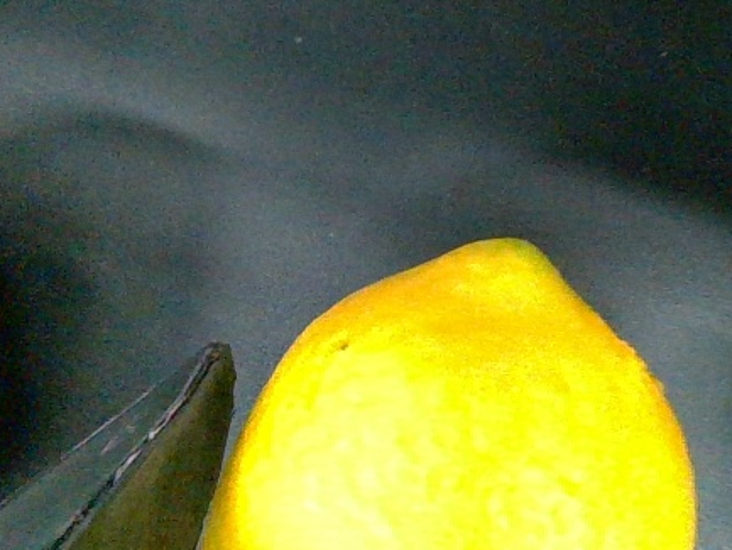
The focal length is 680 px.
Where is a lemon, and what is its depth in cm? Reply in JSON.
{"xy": [458, 447], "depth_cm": 7.2}
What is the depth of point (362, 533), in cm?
7.0
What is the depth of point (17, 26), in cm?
14.8
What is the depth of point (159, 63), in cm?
14.3
